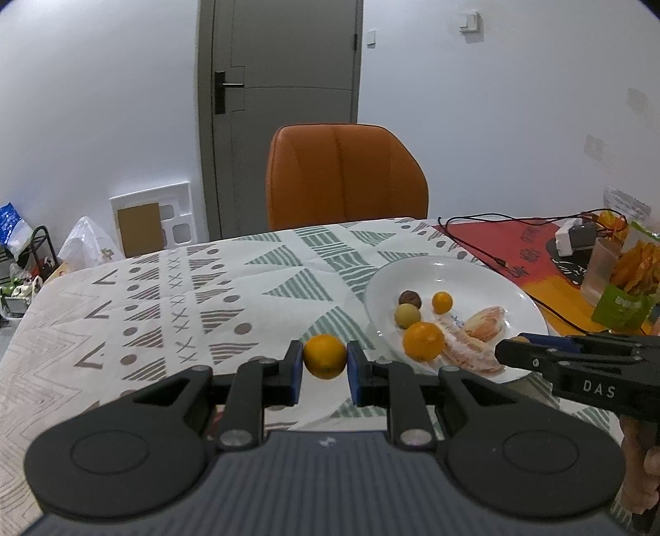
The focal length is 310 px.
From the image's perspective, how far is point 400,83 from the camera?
118.8 centimetres

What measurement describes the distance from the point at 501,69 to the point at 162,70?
4.770ft

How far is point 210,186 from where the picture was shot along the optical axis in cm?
149.8

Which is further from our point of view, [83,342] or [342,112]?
[342,112]

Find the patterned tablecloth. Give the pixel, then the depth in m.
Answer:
[165,289], 0.353 m

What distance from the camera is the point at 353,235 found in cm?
49.6

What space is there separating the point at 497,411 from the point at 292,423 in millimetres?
186

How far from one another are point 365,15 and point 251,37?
0.65 m

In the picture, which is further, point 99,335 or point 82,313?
point 82,313

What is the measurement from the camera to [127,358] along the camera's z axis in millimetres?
246

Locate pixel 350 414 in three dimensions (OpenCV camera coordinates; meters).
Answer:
(0.018, 0.110, 0.224)

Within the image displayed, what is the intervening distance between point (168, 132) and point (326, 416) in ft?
5.08

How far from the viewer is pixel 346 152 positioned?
76.9 centimetres

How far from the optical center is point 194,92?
1215 mm

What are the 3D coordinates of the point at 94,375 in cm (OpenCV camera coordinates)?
(-22.5, 9.7, 22.2)

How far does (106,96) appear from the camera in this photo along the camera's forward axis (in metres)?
1.02

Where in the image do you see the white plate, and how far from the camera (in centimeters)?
(413, 276), 35.5 centimeters

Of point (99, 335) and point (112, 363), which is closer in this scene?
point (112, 363)

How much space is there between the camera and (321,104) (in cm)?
149.2
